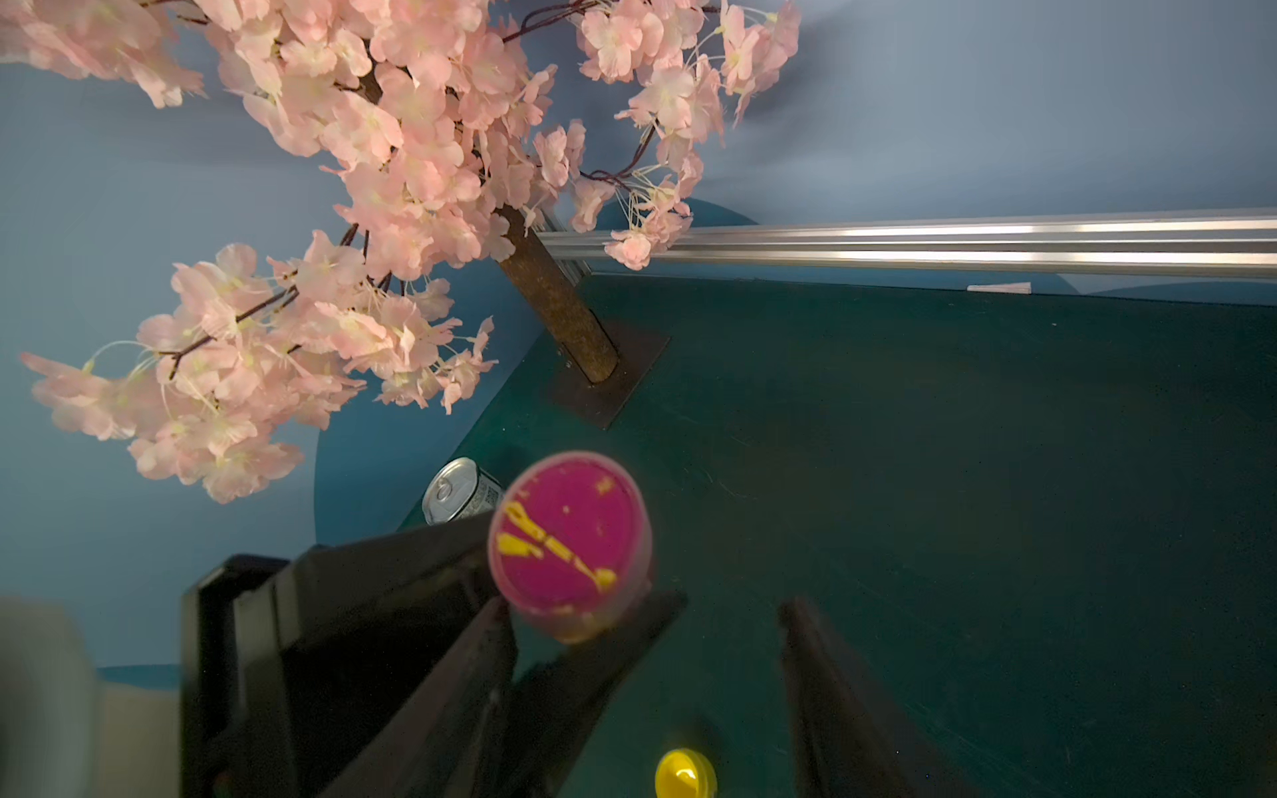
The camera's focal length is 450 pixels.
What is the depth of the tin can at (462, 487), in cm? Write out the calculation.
True span ≈ 8.5 cm
Edge pixels: (422, 500), (493, 478)
Span in the image = √((493 - 422)² + (500 - 478)²) = 74 px
Depth = focal length × true span / span in the image = 450 × 8.5 / 74 = 51.7 cm
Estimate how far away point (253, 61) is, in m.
0.264
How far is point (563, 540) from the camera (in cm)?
8.9
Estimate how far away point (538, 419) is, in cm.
61.3
